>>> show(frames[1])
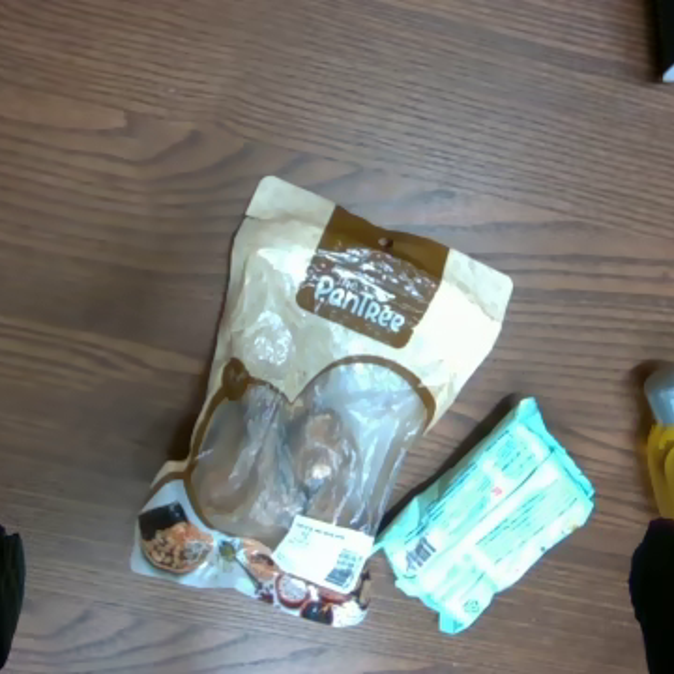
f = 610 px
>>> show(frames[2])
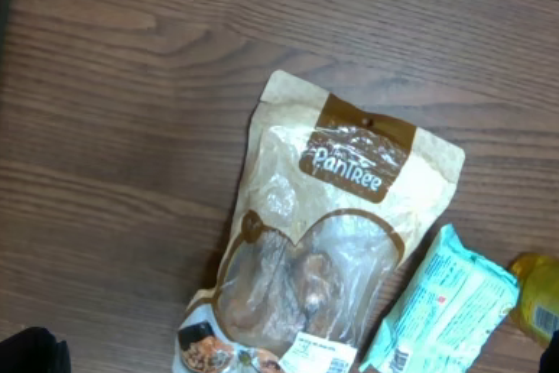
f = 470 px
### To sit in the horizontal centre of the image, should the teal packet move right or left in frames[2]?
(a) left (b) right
a

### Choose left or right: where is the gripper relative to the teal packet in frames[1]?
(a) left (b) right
a

